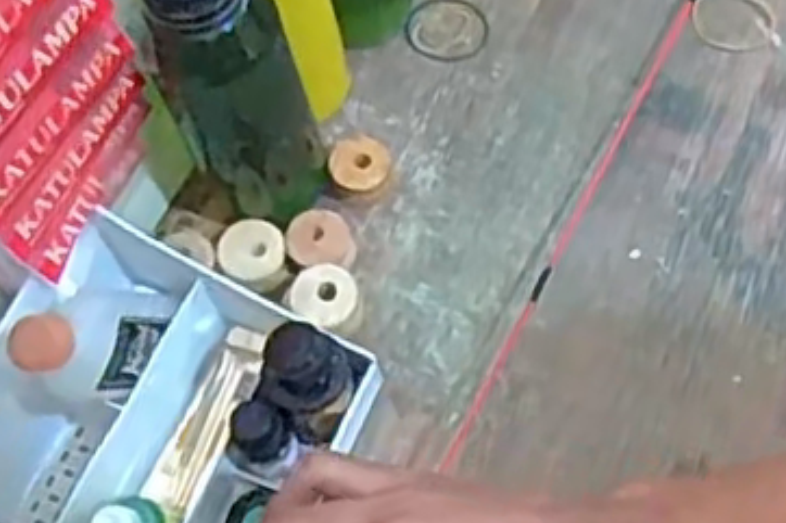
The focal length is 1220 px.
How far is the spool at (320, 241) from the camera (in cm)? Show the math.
Edge pixels: (285, 237), (355, 237)
Real span ≈ 3.7 cm
Apparent span = 355 − 285 = 70 px
Distance from the camera = focal length × real span / apparent span = 1220 × 3.7 / 70 = 64.5 cm
